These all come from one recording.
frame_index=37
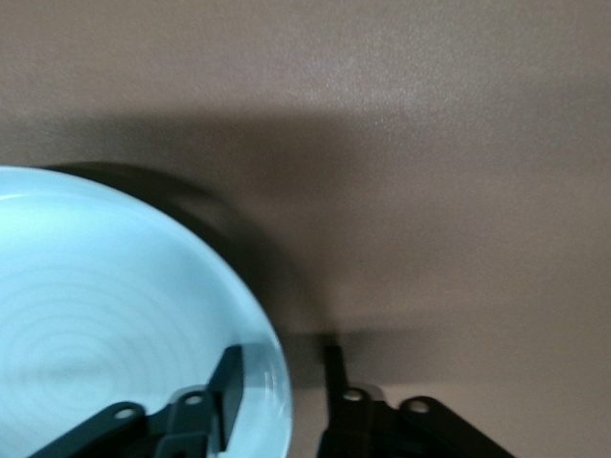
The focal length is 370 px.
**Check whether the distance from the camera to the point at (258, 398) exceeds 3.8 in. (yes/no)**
Yes

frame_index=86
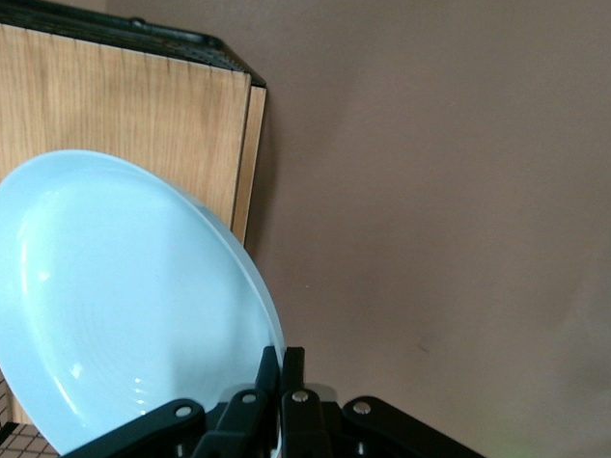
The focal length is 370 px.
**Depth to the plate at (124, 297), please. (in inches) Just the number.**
8.0

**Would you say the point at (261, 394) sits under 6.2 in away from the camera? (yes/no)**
Yes

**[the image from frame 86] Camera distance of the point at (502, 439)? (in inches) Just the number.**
21.0

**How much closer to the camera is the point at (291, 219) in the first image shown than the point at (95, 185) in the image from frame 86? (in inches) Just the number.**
1.6

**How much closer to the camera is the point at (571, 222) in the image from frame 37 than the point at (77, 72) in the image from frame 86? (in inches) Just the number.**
2.8

